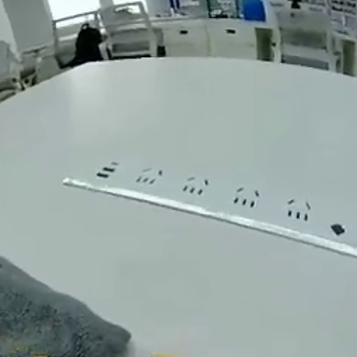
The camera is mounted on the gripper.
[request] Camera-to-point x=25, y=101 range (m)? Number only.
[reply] 0.579
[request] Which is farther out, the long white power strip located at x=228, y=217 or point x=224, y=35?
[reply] point x=224, y=35
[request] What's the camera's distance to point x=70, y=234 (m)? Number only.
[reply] 0.201
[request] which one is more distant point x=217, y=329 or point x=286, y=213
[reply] point x=286, y=213
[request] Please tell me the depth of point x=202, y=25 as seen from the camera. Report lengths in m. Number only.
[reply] 2.245
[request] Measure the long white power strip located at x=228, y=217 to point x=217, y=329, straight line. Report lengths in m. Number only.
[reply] 0.089
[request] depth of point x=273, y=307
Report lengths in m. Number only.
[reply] 0.147
